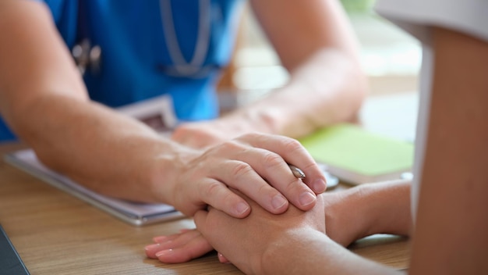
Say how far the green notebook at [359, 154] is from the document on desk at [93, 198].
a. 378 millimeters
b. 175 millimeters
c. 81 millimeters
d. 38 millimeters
a.
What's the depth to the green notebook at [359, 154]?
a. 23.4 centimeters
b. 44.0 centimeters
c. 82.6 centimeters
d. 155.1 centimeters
d.
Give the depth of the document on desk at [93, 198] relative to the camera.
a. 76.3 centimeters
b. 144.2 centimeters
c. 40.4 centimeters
b.
